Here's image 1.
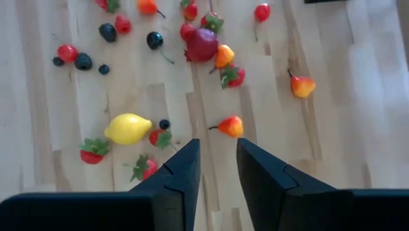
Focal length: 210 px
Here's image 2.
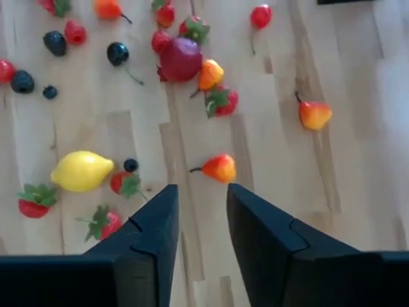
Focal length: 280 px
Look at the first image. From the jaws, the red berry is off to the left as seen in the photo.
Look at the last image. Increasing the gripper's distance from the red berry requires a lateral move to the right.
